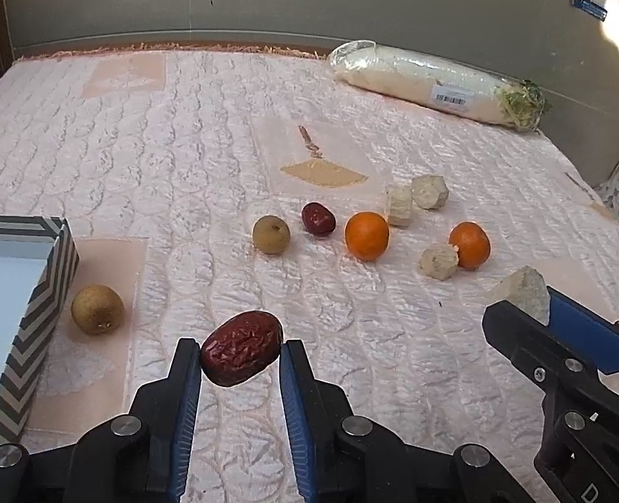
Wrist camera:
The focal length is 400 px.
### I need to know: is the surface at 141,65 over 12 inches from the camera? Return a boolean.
true

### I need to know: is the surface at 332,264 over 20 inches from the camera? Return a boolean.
false

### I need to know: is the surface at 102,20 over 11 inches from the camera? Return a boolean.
true

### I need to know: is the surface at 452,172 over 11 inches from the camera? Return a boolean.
true

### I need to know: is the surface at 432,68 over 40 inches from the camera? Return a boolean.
false

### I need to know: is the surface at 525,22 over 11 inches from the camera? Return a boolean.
true

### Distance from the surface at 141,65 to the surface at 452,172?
The vector from the surface at 452,172 to the surface at 141,65 has a length of 16.2 inches.

